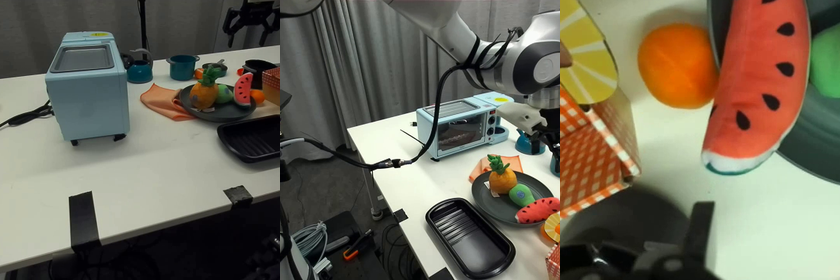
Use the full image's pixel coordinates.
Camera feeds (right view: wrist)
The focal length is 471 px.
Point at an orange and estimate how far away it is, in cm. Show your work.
Position in the image: (678, 65)
Endpoints: (665, 25), (689, 109)
Span in pixels = √((689 - 665)² + (109 - 25)²) = 87 px
True span ≈ 5.4 cm
Depth = focal length × true span / span in pixels = 471 × 5.4 / 87 = 29.2 cm
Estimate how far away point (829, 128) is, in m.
0.343
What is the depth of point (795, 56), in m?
0.272
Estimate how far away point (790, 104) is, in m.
0.270
